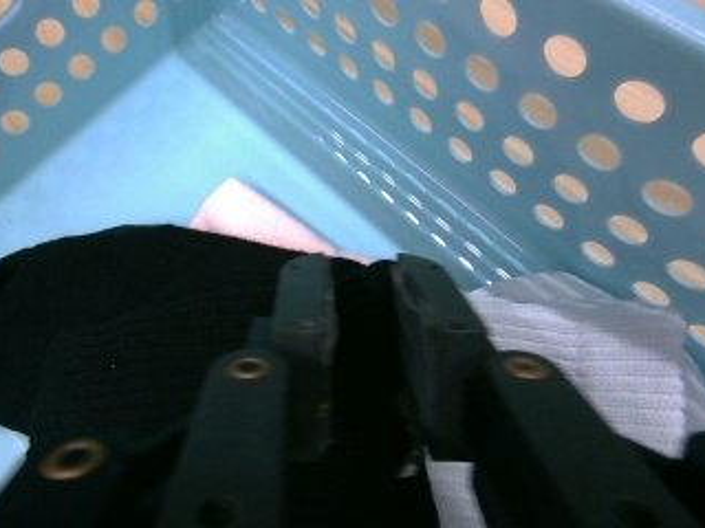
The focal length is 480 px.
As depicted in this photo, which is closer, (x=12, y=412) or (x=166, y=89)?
(x=12, y=412)

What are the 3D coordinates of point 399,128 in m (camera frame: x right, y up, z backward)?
(0.015, 0.043, -0.153)

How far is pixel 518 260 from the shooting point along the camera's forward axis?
0.147 metres

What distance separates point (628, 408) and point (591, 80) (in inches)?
2.71

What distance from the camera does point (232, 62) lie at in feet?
0.585

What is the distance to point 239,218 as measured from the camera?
14.8 centimetres

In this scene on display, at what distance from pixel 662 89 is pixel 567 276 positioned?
0.063 meters

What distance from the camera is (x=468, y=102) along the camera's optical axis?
0.119 metres

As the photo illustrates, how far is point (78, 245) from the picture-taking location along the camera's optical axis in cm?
13.7

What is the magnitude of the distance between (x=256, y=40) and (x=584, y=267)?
0.453 ft

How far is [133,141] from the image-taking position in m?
0.173

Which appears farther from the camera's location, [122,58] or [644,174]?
[122,58]

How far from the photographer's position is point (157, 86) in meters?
0.179

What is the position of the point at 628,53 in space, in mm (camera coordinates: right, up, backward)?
(45, 34, -81)

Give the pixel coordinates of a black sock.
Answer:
(106, 331)

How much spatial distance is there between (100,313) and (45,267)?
3.0 cm

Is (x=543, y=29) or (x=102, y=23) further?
(x=102, y=23)

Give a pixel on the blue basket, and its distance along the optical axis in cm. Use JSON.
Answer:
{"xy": [514, 122], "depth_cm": 11.2}

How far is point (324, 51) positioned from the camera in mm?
154
